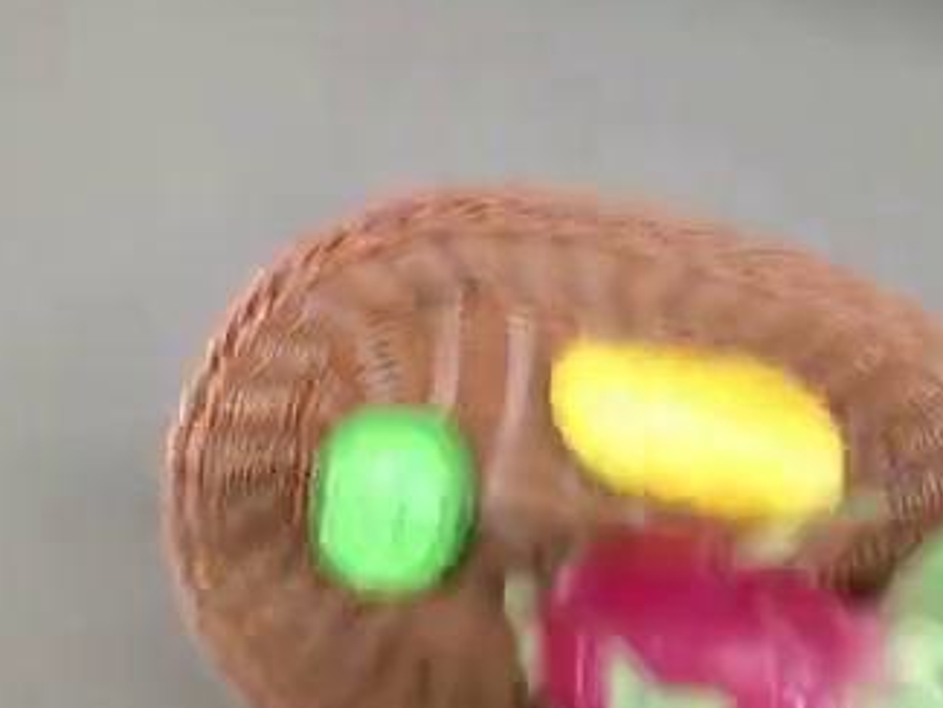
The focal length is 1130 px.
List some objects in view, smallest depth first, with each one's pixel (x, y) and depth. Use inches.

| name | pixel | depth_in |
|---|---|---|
| green ball | [393, 509] | 16.6 |
| yellow corn | [721, 436] | 16.8 |

